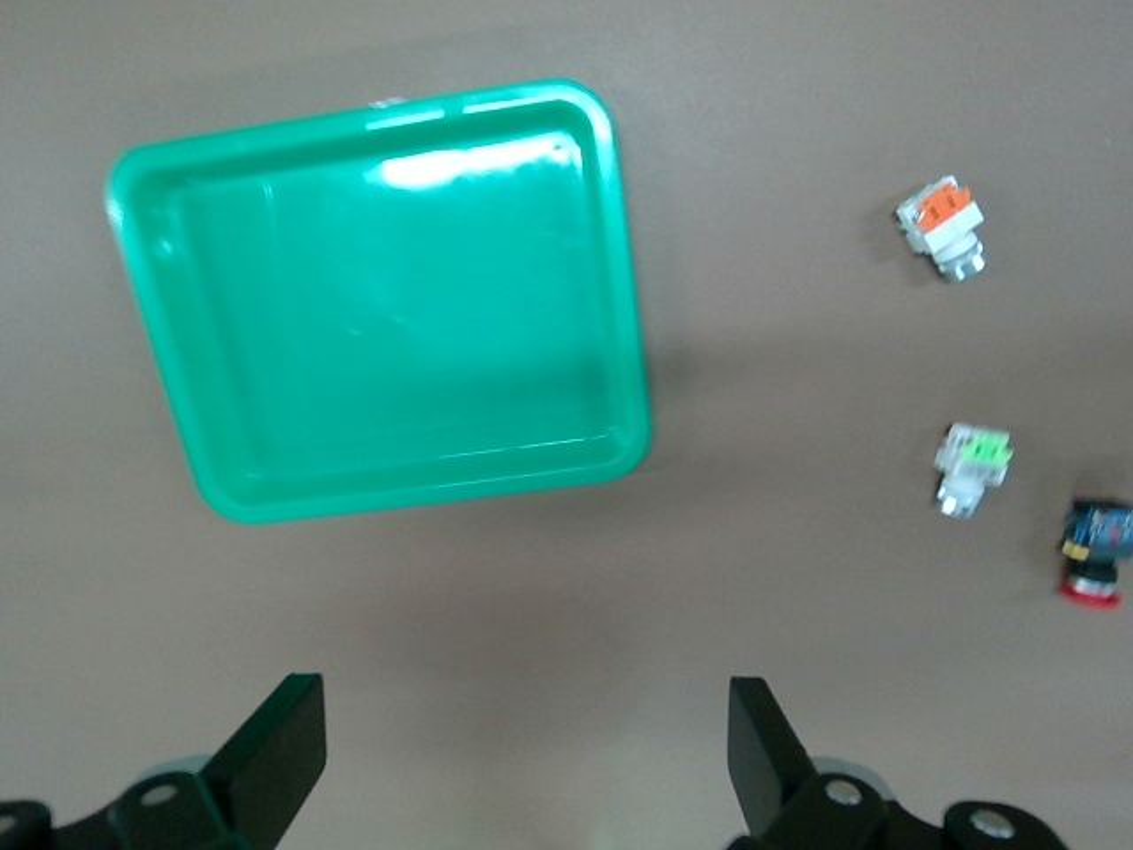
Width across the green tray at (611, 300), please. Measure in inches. ~13.0 inches
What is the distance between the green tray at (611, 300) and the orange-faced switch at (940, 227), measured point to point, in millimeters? ~216 millimeters
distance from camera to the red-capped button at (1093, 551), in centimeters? ~49.5 centimeters
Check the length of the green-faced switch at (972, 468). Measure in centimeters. ~6.7 centimeters
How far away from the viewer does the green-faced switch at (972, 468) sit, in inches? ~18.9 inches
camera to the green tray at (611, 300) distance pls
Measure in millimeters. ~453 millimeters
